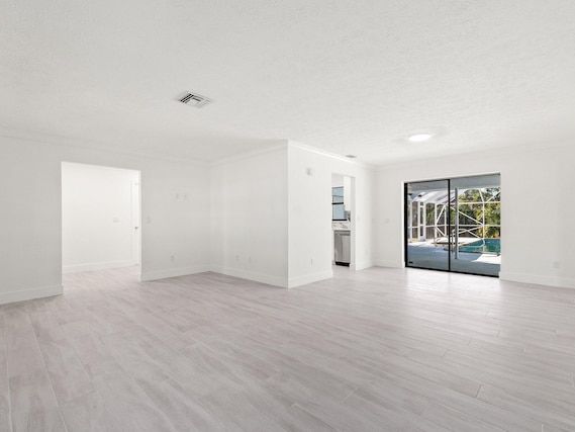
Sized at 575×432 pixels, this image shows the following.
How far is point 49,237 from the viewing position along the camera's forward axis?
443 cm

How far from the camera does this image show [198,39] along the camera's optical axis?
6.85 feet

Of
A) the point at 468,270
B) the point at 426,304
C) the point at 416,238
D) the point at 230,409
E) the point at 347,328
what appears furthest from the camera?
the point at 416,238

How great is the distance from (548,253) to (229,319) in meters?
5.58

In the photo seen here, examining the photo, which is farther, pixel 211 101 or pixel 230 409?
pixel 211 101

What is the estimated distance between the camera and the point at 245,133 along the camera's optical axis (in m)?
4.37

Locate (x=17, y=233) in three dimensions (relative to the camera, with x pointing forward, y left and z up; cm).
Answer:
(416, 400, -25)

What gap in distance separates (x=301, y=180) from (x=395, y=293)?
246 centimetres

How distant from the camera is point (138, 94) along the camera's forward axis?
2.97 metres

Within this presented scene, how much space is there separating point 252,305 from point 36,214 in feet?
11.9

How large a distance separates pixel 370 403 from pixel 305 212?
368 centimetres

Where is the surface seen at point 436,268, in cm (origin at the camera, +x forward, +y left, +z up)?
(667, -344, -122)

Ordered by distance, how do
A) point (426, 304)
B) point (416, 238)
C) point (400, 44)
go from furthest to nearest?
point (416, 238)
point (426, 304)
point (400, 44)

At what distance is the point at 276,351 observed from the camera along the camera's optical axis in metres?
2.53

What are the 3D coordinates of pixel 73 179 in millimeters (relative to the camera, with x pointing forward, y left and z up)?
(6551, 4982, 845)

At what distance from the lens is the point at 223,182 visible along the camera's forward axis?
6.31 meters

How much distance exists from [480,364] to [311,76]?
2835mm

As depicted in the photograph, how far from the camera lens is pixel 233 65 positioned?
8.04ft

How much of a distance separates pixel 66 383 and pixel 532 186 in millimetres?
7083

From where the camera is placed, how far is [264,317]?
11.2 feet

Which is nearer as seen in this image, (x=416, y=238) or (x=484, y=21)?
(x=484, y=21)

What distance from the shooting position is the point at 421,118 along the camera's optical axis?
378 cm

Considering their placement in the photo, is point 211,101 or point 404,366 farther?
point 211,101
